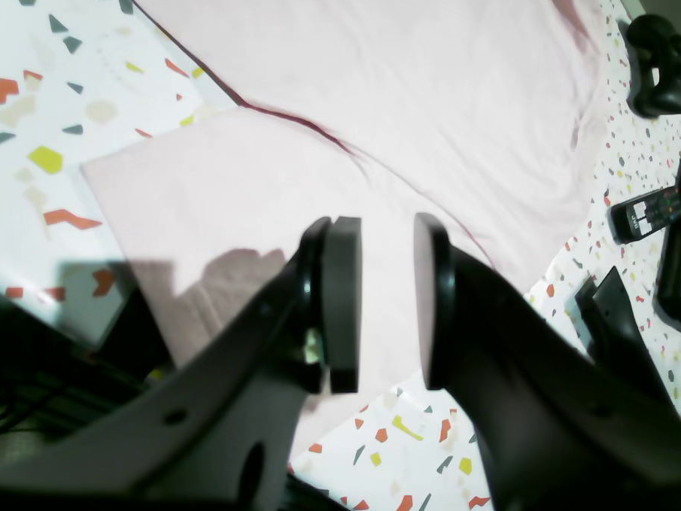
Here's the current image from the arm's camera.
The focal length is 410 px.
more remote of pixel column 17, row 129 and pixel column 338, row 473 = pixel column 338, row 473
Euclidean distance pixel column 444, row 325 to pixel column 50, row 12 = 0.25 metres
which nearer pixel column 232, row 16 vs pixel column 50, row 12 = pixel column 50, row 12
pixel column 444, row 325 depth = 0.09 metres
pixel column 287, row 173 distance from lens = 0.27 metres
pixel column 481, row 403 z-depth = 0.08 metres
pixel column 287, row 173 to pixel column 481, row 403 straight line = 0.22 metres
